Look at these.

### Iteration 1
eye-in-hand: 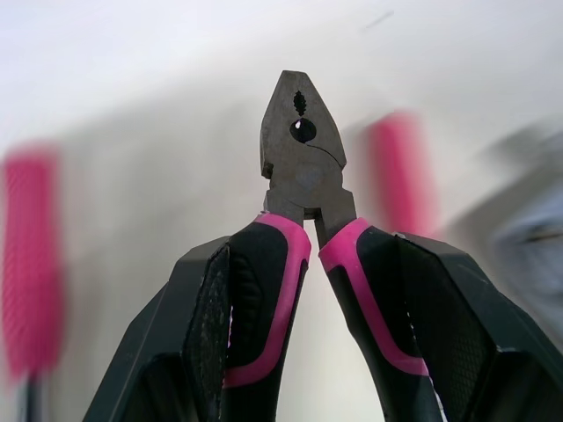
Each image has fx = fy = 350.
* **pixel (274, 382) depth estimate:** 8 cm
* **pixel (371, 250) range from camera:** 9 cm

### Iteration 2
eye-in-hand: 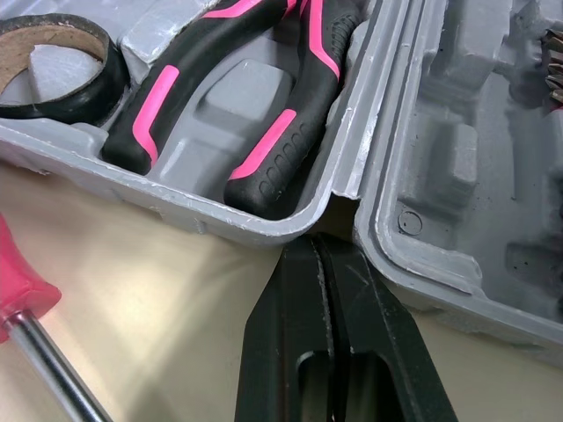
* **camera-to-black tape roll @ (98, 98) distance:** 10 cm
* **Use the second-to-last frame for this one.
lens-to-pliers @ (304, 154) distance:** 11 cm
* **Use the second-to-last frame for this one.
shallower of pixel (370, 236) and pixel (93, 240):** pixel (370, 236)
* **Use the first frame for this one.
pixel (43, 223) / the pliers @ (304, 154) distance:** 12 cm
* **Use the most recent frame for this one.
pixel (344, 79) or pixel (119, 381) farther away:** pixel (344, 79)
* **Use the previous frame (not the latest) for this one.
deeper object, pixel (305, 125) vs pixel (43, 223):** pixel (43, 223)
